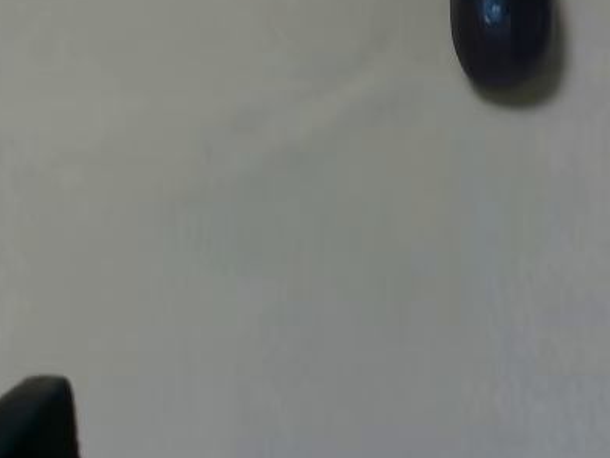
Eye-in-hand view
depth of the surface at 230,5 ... 16.1 inches
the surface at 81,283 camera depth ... 13.6 inches
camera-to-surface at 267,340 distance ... 13.0 inches
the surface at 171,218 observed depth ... 14.1 inches
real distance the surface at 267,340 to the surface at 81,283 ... 2.8 inches
